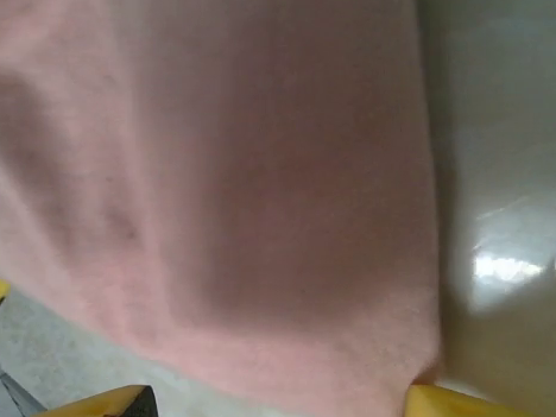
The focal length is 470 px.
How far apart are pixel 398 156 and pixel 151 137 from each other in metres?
0.049

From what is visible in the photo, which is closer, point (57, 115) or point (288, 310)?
point (288, 310)

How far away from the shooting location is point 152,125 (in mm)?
93

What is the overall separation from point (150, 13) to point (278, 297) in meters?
0.058

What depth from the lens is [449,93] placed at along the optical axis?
70 millimetres

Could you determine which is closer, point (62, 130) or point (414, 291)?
point (414, 291)

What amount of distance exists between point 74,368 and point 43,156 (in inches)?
8.94

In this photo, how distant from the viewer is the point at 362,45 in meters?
0.071

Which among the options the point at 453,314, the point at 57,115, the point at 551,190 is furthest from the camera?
the point at 57,115

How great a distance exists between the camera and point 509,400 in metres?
0.086

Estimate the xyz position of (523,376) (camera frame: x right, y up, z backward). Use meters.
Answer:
(0.044, -0.030, -0.082)

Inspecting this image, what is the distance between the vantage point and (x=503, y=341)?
0.268 ft

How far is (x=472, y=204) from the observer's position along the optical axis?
74 millimetres

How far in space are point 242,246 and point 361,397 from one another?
41 mm

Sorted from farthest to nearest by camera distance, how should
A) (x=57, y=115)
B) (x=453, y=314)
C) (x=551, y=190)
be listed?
(x=57, y=115) → (x=453, y=314) → (x=551, y=190)

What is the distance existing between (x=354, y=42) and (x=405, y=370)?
6.2 cm

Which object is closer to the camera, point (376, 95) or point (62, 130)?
point (376, 95)

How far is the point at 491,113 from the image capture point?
0.067 metres

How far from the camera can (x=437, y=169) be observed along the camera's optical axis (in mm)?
76

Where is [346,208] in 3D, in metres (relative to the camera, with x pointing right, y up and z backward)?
(0.012, 0.000, -0.083)

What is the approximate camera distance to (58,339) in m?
0.297

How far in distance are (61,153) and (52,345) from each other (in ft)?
0.782

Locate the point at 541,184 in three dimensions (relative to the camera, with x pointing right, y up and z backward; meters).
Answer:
(0.038, 0.003, -0.067)
